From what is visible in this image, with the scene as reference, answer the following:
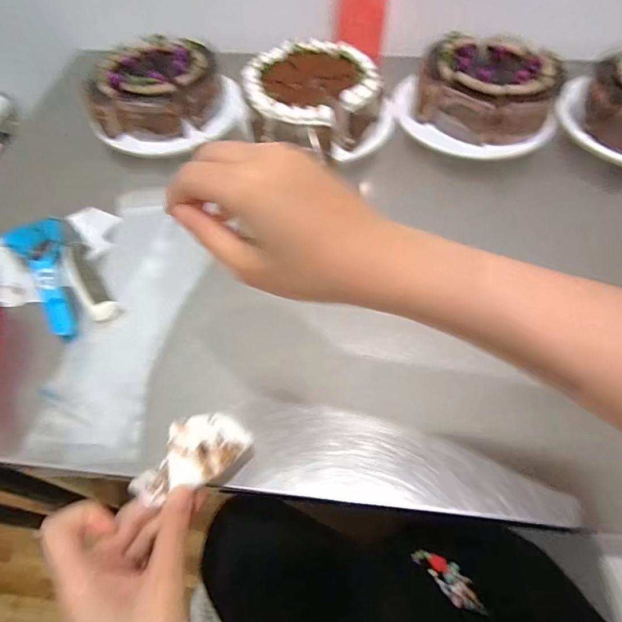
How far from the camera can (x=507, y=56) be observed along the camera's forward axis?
563mm

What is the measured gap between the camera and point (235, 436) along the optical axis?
297 millimetres

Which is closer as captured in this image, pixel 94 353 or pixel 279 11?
pixel 94 353

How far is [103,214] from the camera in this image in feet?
1.587

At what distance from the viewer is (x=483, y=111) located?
0.514 m

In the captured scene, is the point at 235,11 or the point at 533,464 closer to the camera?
the point at 533,464

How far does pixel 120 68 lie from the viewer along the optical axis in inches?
21.91

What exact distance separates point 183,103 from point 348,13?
268 mm

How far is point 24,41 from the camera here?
3.075 feet

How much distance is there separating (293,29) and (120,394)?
1129 millimetres

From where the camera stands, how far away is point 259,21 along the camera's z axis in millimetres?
1089

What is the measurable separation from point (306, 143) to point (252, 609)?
55.4 centimetres

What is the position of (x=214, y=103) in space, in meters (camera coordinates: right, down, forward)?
(-0.139, -0.295, 0.582)

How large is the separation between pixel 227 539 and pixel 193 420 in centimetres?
28.3

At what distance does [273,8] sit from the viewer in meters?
1.056

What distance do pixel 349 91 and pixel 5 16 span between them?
3.045 feet

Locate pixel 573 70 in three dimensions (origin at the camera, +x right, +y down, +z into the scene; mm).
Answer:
(348, -322, 568)

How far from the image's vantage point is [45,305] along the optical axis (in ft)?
1.304

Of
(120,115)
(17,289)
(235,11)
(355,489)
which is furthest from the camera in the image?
(235,11)

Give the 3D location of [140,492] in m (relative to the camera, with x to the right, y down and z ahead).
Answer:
(-0.112, 0.118, 0.270)

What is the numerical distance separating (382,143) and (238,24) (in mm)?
813

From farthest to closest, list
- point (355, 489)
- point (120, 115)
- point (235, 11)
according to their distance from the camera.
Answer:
1. point (235, 11)
2. point (120, 115)
3. point (355, 489)

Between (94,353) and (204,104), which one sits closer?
(94,353)
